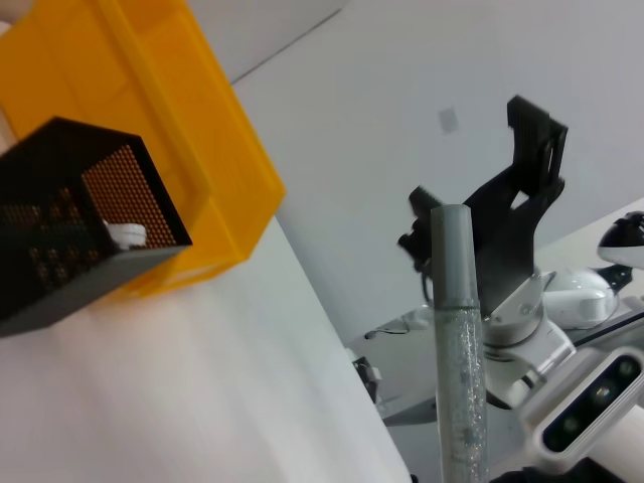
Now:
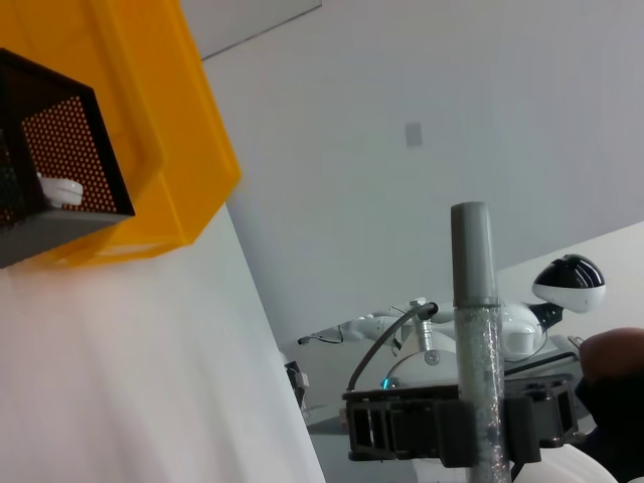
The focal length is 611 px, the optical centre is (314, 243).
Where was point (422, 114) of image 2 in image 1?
[453, 98]
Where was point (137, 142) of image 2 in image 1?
[185, 176]
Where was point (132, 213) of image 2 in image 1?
[190, 243]
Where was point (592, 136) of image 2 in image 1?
[629, 93]
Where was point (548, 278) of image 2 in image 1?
[613, 239]
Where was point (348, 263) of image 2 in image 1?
[400, 255]
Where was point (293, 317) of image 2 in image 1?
[354, 314]
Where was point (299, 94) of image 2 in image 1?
[329, 98]
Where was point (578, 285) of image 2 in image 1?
[642, 242]
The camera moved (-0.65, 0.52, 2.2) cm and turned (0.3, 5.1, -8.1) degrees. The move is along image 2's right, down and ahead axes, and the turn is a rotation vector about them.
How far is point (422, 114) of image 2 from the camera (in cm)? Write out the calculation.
Match in image 1: (453, 98)
Lens distortion: small
Without the rotation = (453, 98) rotated by (-0.3, -5.1, 8.1) degrees = (415, 121)
Parallax in x = 415 − 422 = -7 px, too small to triangulate
Estimated depth ≈ 78.6 cm
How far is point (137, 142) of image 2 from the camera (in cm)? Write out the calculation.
Match in image 1: (185, 176)
Lens distortion: small
Without the rotation = (185, 176) rotated by (-0.3, -5.1, 8.1) degrees = (138, 156)
Parallax in y = 156 − 142 = 14 px
Pixels from centre = 156 − 243 = -87 px
Depth = (focal length × move down − pixels from centre × move ahead) ÷ parallax = (611 × 0.52 − (-87) × 2.2) ÷ 14 = (317.72 − (-191.4)) ÷ 14 = 509.12 ÷ 14 = 36.4 cm
